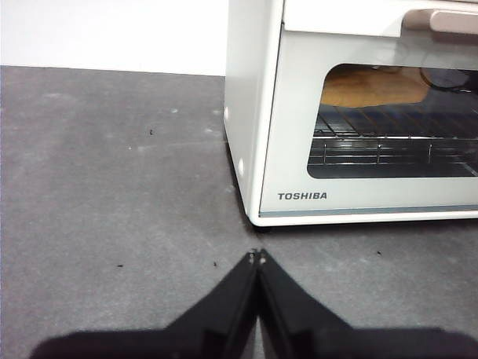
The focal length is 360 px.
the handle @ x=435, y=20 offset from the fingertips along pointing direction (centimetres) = 11.0
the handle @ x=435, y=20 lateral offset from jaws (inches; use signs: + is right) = +3.8
